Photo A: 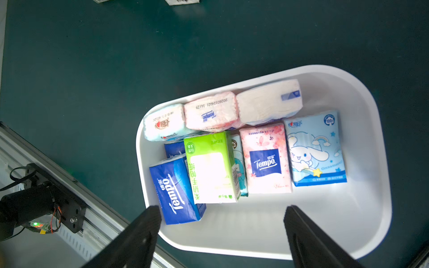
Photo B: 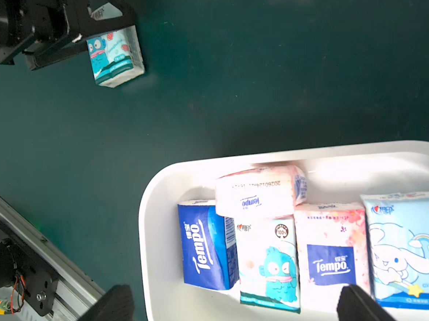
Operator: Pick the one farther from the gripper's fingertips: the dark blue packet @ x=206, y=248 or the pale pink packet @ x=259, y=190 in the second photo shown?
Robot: dark blue packet
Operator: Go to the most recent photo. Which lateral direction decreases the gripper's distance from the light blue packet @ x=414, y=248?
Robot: right
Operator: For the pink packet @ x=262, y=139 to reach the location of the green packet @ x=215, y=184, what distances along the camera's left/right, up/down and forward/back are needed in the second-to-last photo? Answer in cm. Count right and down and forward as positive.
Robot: [-5.6, +4.6, -1.1]
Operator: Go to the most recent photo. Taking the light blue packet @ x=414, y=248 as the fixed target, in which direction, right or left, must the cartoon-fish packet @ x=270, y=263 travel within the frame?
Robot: right
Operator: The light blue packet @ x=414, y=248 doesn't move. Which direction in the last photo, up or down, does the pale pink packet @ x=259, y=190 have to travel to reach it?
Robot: down
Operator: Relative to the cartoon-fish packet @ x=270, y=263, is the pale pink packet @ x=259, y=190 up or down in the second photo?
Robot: up
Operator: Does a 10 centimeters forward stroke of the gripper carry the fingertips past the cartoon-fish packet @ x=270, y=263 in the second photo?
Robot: yep
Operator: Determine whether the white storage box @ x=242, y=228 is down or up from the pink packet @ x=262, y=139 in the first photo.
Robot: down
